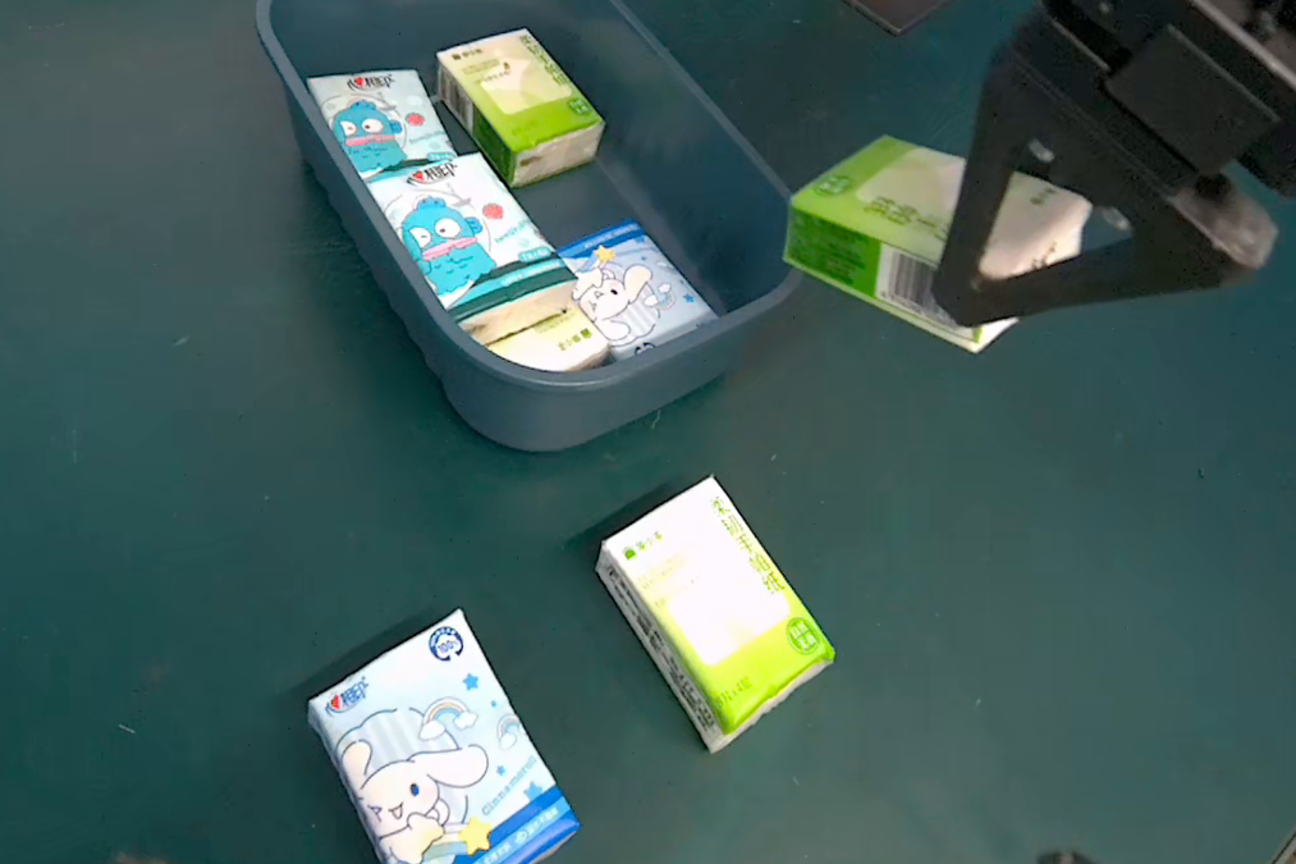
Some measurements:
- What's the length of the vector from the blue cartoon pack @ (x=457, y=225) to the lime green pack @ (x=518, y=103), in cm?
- 9.6 cm
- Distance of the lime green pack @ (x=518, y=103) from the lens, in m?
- 0.400 m
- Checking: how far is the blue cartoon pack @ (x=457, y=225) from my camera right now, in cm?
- 33.2 cm
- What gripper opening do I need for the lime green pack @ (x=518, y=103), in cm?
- 7.7 cm
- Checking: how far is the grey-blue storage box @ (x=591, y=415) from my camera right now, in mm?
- 314 mm
